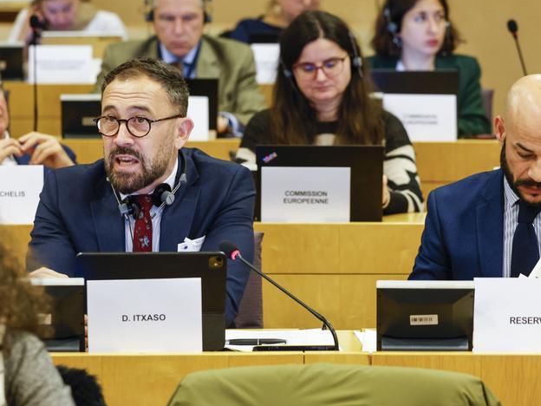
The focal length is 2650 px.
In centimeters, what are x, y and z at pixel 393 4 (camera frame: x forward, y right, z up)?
(1263, 58, 94)

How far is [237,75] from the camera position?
1223 centimetres

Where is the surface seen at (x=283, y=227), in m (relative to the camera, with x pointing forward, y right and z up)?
(8.47, 0.04, -0.08)

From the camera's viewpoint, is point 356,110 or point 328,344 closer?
point 328,344

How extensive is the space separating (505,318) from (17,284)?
59.9 inches

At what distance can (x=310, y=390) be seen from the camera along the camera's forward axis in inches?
186

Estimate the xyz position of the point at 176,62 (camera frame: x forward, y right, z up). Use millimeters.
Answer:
(12239, -434, 646)

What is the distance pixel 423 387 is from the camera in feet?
15.3

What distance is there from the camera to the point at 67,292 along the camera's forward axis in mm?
5719

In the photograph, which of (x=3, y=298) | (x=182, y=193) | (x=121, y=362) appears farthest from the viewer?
(x=182, y=193)

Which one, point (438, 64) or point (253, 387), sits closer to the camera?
point (253, 387)

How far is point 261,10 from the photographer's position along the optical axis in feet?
55.7

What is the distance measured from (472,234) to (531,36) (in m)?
9.95

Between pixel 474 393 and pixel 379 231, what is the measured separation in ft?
12.7

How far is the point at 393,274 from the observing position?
855cm

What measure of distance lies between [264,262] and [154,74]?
158 centimetres

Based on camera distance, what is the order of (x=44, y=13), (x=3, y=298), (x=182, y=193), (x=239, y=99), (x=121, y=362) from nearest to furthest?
(x=3, y=298)
(x=121, y=362)
(x=182, y=193)
(x=239, y=99)
(x=44, y=13)

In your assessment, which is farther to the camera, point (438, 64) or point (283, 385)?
point (438, 64)

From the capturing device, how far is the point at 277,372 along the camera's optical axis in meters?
4.76

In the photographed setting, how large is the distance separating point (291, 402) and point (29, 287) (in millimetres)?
507

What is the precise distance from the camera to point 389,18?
41.7 ft

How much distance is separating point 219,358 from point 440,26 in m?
6.89

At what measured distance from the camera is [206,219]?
707 cm
